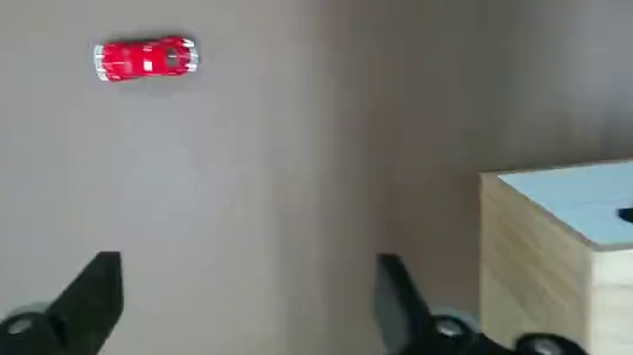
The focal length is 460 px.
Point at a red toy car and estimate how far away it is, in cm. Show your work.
Location: (171, 55)
Endpoints: (95, 63), (197, 53)
Size in the image = √((197 − 95)² + (63 − 53)²) = 102 px
True size ≈ 11.9 cm
Depth = focal length × true size / size in the image = 460 × 11.9 / 102 = 53.7 cm
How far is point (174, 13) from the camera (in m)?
0.538
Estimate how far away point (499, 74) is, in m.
0.560
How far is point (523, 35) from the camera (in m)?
0.551
